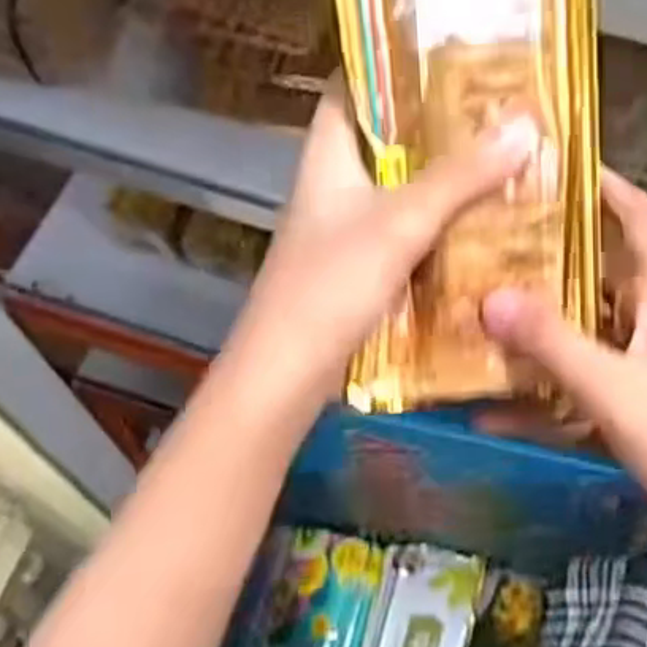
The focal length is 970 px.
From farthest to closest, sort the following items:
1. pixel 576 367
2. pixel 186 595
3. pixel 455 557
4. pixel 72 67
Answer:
pixel 455 557 → pixel 72 67 → pixel 186 595 → pixel 576 367

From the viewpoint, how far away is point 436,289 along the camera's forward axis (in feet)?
1.07

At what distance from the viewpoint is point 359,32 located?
0.34 meters

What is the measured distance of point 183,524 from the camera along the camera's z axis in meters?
0.32

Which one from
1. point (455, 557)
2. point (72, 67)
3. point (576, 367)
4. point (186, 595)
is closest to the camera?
point (576, 367)

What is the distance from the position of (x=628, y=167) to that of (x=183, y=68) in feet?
1.11

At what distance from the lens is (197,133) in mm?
731

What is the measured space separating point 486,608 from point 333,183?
2.397ft

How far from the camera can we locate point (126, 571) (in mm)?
322

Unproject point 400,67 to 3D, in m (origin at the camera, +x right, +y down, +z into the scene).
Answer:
(0.028, -0.090, 0.347)

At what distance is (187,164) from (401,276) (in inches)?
17.71

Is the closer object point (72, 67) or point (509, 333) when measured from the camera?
point (509, 333)

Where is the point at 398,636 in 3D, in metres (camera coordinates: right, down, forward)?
(0.075, 0.313, 0.948)

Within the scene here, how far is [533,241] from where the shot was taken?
0.32m

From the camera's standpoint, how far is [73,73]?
2.345 feet

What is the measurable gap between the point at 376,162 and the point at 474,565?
0.73 m

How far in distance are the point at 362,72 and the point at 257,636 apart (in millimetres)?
754

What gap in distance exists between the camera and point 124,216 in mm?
962

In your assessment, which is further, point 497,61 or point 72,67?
point 72,67

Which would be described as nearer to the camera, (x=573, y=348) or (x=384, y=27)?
(x=573, y=348)

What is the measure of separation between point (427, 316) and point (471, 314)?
0.057 feet

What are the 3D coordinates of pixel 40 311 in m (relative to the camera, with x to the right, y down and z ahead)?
(-0.230, -0.008, 0.835)

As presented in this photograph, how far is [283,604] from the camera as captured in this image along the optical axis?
0.98 metres
